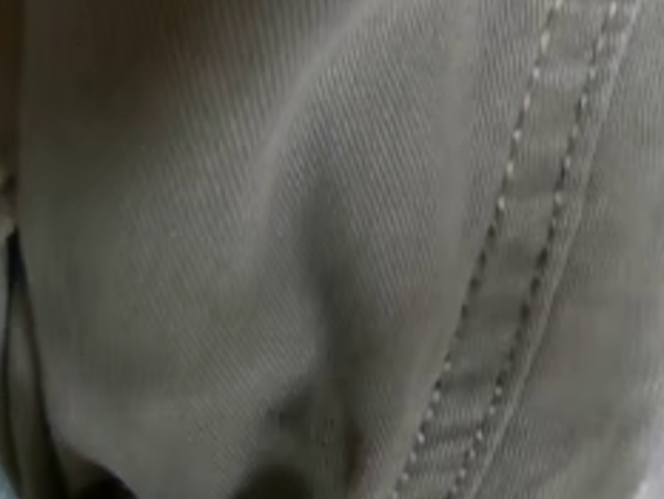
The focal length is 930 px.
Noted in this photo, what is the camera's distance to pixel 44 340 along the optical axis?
0.084 meters

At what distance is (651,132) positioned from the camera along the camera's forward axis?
0.089 metres

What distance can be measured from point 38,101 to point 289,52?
0.075 ft

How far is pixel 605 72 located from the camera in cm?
8.5

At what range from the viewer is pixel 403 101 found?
3.02 inches

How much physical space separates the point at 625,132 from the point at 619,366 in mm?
27

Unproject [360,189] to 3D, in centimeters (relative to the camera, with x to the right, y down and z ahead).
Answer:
(0.3, -0.5, 8.0)

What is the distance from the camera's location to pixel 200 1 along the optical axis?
2.69 inches

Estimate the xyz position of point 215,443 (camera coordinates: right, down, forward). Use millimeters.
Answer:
(-10, 18, 88)

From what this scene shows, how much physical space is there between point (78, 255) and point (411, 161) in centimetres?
2.9

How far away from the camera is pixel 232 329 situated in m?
0.083

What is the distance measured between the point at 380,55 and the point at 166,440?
0.040m

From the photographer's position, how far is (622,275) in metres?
0.096

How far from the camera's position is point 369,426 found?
9.1 centimetres

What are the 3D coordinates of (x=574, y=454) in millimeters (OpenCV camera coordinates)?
(27, 23, 103)

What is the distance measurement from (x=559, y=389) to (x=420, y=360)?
19mm

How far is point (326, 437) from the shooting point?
0.299 ft

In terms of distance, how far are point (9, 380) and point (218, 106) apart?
1.35 inches
